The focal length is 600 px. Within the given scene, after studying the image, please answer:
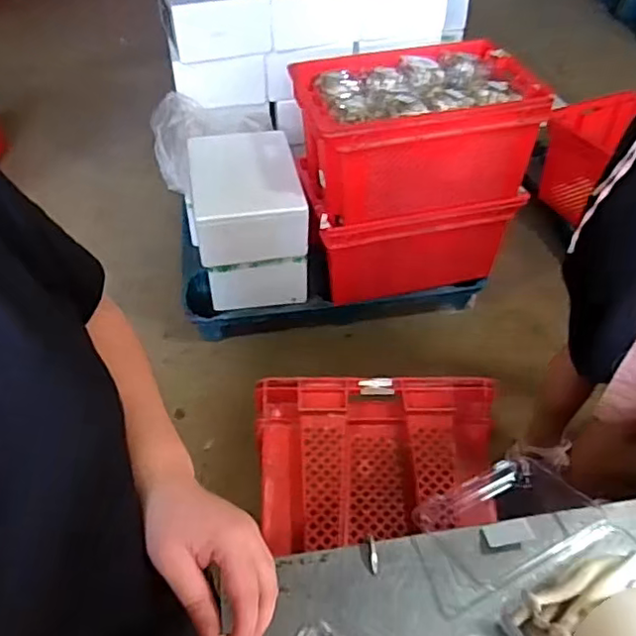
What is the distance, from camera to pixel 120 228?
221.9 centimetres

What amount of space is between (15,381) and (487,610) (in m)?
0.51

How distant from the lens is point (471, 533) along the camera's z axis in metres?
0.65

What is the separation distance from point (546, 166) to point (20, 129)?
1993 millimetres

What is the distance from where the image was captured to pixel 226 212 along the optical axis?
5.070 feet

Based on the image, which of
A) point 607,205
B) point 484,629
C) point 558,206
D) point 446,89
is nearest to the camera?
point 484,629

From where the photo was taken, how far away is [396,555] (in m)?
0.64

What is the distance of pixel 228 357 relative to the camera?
1.84 m

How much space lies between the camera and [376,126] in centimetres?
141.0

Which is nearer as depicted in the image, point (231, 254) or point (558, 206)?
point (231, 254)

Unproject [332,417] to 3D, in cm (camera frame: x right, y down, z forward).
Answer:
(2.4, 16.4, 98.9)

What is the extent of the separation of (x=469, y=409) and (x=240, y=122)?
1247 mm

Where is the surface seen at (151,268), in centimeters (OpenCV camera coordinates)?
(-60.8, -17.9, 218.6)

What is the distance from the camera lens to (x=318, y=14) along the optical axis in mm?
1801

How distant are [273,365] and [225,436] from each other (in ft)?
1.15

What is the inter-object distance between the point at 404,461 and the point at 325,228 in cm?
76.8

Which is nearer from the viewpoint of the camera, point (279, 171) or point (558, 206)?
point (279, 171)

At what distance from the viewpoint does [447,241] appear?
66.75 inches

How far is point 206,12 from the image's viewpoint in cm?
173.3

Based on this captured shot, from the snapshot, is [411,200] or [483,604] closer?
[483,604]

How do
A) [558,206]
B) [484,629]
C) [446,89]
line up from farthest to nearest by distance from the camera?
[558,206], [446,89], [484,629]

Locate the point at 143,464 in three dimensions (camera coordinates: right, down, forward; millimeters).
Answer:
(-127, 106, 434)

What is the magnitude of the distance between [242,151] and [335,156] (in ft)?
1.23
